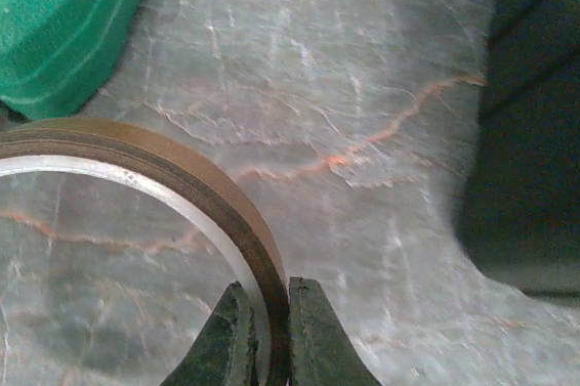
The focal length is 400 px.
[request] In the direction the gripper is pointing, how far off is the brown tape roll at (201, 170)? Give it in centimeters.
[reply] 0.7 cm.
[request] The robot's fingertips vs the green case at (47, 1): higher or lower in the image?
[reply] Lower.
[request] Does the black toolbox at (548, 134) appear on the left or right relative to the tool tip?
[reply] Right.
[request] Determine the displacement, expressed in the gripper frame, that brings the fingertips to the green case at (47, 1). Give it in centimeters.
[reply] 6.9 cm to the left, 6.9 cm up, 5.5 cm forward.
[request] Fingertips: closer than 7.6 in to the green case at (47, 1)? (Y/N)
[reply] Y.
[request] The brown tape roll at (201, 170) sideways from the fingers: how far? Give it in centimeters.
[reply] 1.7 cm to the left.
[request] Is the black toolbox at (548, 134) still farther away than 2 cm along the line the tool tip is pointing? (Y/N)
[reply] Y.
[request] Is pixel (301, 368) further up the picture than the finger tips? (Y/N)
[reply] N.
